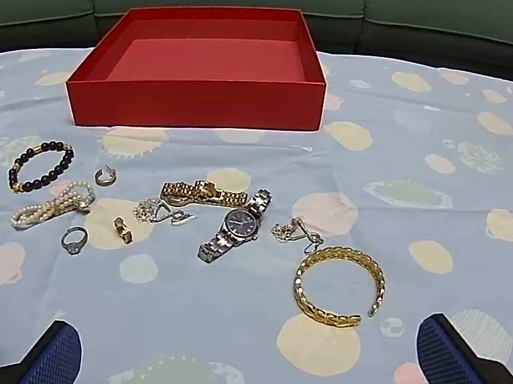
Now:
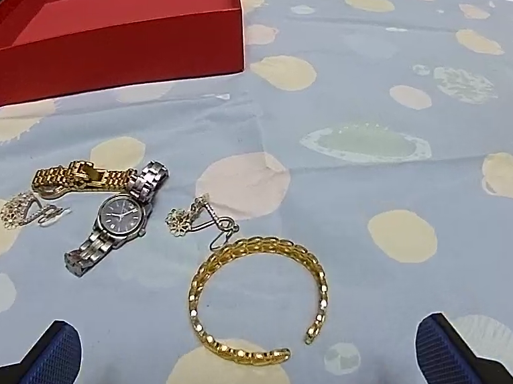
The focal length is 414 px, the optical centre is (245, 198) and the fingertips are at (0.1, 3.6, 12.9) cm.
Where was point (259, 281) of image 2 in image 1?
[338, 276]
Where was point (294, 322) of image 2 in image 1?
[362, 303]
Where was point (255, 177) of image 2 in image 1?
[334, 209]
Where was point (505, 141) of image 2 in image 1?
[506, 201]
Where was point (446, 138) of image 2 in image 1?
[464, 195]
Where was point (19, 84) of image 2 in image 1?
[134, 111]
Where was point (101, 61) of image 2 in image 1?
[207, 105]
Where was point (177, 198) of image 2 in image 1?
[278, 217]
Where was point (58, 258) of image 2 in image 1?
[191, 248]
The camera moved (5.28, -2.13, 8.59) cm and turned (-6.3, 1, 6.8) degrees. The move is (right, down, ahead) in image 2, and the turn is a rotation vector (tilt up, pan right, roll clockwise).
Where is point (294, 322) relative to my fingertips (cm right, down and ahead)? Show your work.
Match in image 1: (362, 303)
Lens distortion: small
With the camera's turn undone = (362, 303) rotated by (6.3, -1, -6.8) degrees = (361, 242)
Shift in y = 242 - 322 = -80 px
Pixels from centre = 242 - 198 = 44 px
Depth = (focal length · move down - pixels from centre · move ahead) / shift = (414 · (-2.13) - 44 · 8.59) / (-80) = (-881.82 - 377.96) / (-80) = -1259.78 / (-80) = 15.7 cm
Right of the camera ≈ 2.0 cm
Down from the camera ≈ 4.9 cm
From the fingertips = (right, down, depth) - fingertips = (2.0, 4.9, 15.7) - (0.1, 3.6, 12.9) = (1.9, 1.3, 2.8) cm
Between the fingers? no
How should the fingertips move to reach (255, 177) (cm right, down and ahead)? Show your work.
Match in image 1: (334, 209)
Lens distortion: small
With the camera's turn undone = (334, 209) rotated by (6.3, -1, -6.8) degrees = (325, 153)
Shift in x = 325 - 255 = 70 px
Pixels from centre = 325 - 245 = 80 px
Depth = (focal length · move right - pixels from centre · move ahead) / shift = (414 · 5.28 - 80 · 8.59) / 70 = (2185.92 - 687.2) / 70 = 1498.72 / 70 = 21.4 cm
Right of the camera = (x - centre x) · depth / focal length = (255 - 245) · 21.4 / 414 = 0.5 cm
Down from the camera = (y - centre y) · depth / focal length = (177 - 198) · 21.4 / 414 = -1.1 cm
From the fingertips = (right, down, depth) - fingertips = (0.5, -1.1, 21.4) - (0.1, 3.6, 12.9) = (0.4, -4.7, 8.5) cm
Between the fingers? no
